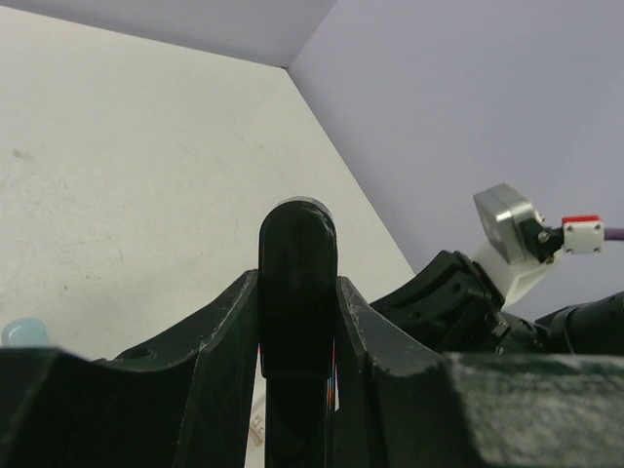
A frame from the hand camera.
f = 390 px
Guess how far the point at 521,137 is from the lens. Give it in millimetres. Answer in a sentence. The camera sees the point at 521,137 at a depth of 695 millimeters.
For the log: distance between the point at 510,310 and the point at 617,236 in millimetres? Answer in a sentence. The estimated distance from the point at 617,236 to the point at 510,310 is 622 millimeters.
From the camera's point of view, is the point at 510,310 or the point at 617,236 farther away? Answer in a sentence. Depth comparison of the point at 617,236 and the point at 510,310: the farther is the point at 510,310.
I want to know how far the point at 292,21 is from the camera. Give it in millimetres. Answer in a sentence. The point at 292,21 is at a depth of 858 millimeters.
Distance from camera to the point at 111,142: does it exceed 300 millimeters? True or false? true
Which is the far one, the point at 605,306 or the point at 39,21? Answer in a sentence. Seen from the camera, of the point at 605,306 and the point at 39,21 the further one is the point at 39,21.
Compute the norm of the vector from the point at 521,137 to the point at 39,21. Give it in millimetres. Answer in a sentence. A string stretched from the point at 521,137 to the point at 39,21 would measure 804 millimeters.
